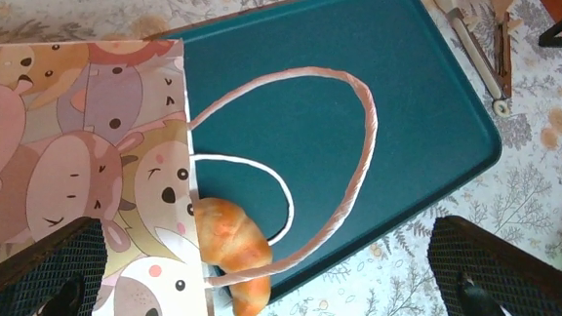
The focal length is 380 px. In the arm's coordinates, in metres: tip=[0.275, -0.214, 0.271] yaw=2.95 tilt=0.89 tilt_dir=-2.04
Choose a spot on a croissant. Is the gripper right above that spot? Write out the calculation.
Croissant: at (233, 244)
Going straight down, the gripper lands at: (207, 245)
Gap right in the picture ≈ 0.043 m
Gap up in the picture ≈ 0.005 m
Picture right, in the arm's axes = (cos(yaw), sin(yaw)) = (cos(2.95), sin(2.95)) = (-0.982, 0.190)
Picture up, in the arm's axes = (-sin(yaw), cos(yaw)) = (-0.190, -0.982)
Move = gap right × picture right + gap up × picture up = 0.043 × (-0.982, 0.190) + 0.005 × (-0.190, -0.982) = (-0.043, 0.003) m
Target = tip + move = (0.275, -0.214) + (-0.043, 0.003) = (0.232, -0.211) m
Distance to move = √((-0.043)² + 0.003²) = 0.043 m
Lined up (within 0.02 m)? 0.043 ≥ 0.02, so no
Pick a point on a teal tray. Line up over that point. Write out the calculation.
Teal tray: at (372, 31)
Going straight down, the gripper lands at: (207, 245)
Gap right in the picture ≈ 0.223 m
Gap up in the picture ≈ 0.255 m
Picture right, in the arm's axes = (cos(yaw), sin(yaw)) = (cos(2.95), sin(2.95)) = (-0.982, 0.190)
Picture up, in the arm's axes = (-sin(yaw), cos(yaw)) = (-0.190, -0.982)
Move = gap right × picture right + gap up × picture up = 0.223 × (-0.982, 0.190) + 0.255 × (-0.190, -0.982) = (-0.267, -0.208) m
Target = tip + move = (0.275, -0.214) + (-0.267, -0.208) = (0.008, -0.422) m
Distance to move = √((-0.267)² + (-0.208)²) = 0.338 m
Lined up to begin with (within 0.02 m)? 0.338 ≥ 0.02, so no
